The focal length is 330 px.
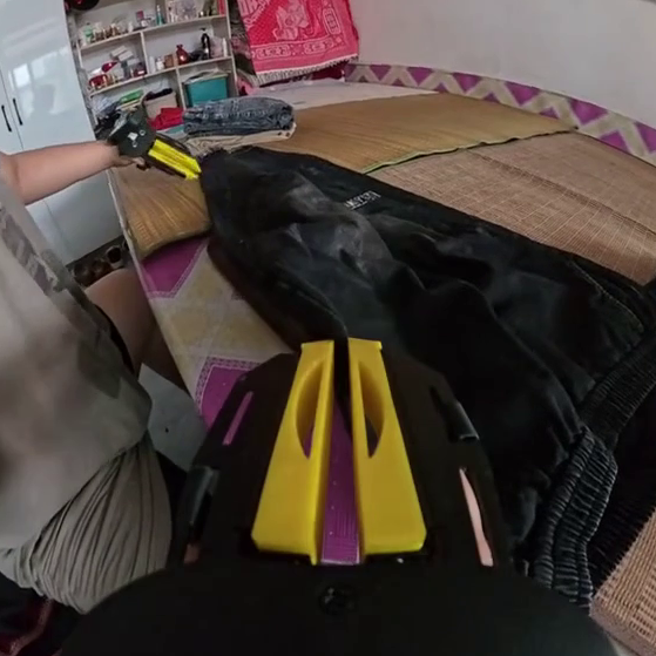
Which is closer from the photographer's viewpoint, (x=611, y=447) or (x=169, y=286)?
(x=611, y=447)

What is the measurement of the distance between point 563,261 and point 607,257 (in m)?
0.185

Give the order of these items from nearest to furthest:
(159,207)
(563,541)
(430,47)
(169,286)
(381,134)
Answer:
(563,541) < (169,286) < (159,207) < (381,134) < (430,47)

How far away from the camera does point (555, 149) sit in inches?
43.60

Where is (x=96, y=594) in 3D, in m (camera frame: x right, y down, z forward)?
(-0.359, 0.391, 0.334)

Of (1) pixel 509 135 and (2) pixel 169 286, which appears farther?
(1) pixel 509 135

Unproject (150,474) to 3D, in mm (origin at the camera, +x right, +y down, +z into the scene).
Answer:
(-295, 235, 477)

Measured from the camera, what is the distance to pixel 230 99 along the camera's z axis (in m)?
1.236

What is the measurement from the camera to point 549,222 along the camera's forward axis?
0.630 metres

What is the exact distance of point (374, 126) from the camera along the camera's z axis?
1.235m

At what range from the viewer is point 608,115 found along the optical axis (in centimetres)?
131.4

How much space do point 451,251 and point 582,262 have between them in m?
0.235

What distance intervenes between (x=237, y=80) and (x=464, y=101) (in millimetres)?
2107

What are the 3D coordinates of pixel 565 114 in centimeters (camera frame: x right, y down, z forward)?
(147.7, -139.1, 154.7)

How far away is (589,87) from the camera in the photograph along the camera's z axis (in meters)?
1.321

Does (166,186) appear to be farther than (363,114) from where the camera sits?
No

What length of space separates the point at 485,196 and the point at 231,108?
103.8 centimetres

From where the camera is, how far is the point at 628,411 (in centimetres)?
28.1

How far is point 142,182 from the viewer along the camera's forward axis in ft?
3.076

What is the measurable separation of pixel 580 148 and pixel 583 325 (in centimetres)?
146.6

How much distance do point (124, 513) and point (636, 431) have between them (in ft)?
2.275

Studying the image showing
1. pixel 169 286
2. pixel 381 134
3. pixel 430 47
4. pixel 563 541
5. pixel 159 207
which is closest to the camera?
pixel 563 541

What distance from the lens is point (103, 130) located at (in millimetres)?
2170
